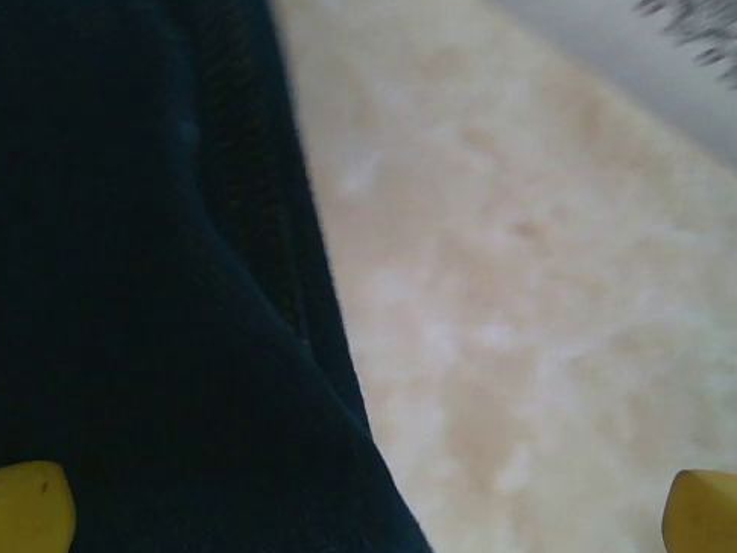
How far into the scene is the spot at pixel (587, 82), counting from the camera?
336 mm.
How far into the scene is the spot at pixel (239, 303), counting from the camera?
145 mm.
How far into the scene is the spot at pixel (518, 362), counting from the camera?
263 mm.
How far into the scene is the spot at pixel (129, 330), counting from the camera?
138 mm.
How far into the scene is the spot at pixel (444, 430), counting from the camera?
232 mm.
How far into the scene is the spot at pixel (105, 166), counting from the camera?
147 mm.
